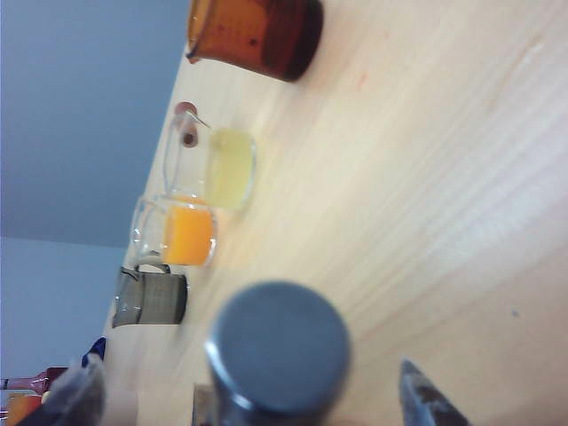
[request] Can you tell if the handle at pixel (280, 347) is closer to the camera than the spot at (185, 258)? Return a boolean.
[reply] True
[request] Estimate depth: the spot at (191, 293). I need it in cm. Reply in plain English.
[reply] The range from the camera to the spot at (191, 293) is 39.3 centimeters.
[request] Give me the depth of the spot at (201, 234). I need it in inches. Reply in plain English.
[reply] Along the camera's viewing axis, the spot at (201, 234) is 13.4 inches out.
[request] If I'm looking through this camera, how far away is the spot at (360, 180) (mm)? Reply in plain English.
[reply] The camera is separated from the spot at (360, 180) by 172 millimeters.
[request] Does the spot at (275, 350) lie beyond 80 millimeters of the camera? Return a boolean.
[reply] False
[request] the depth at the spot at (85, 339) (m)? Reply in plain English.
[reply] From where the picture was taken, the spot at (85, 339) is about 2.330 meters away.
